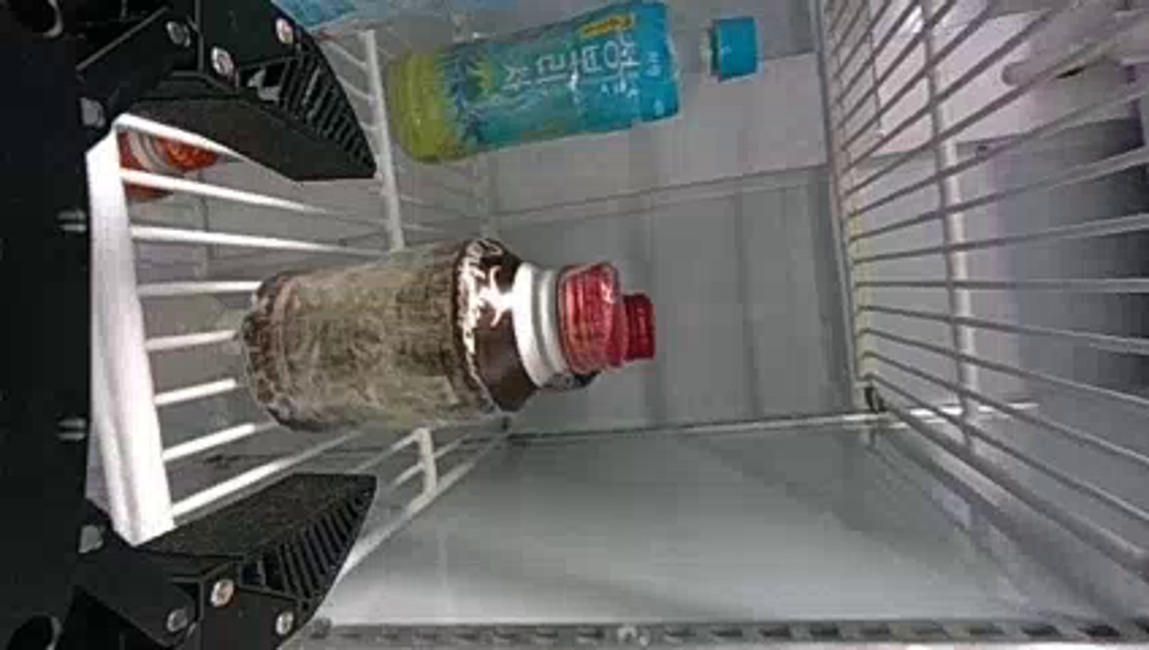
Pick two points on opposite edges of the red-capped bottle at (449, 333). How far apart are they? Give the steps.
True size ≈ 6.1 cm
Edge pixels: (437, 244), (461, 421)
Apparent size = sqrt((461 - 437)^2 + (421 - 244)^2) = 179 px
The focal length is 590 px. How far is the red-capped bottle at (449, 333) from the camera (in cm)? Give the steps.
Distance from the camera = focal length * true size / apparent size = 590 * 6.1 / 179 = 20.1 cm
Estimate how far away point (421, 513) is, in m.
0.329
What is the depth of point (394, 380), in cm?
19.1
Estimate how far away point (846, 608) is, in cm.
18.6
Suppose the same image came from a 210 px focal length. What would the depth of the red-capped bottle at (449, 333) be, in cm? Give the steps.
Distance from the camera = focal length * true size / apparent size = 210 * 6.1 / 179 = 7.2 cm
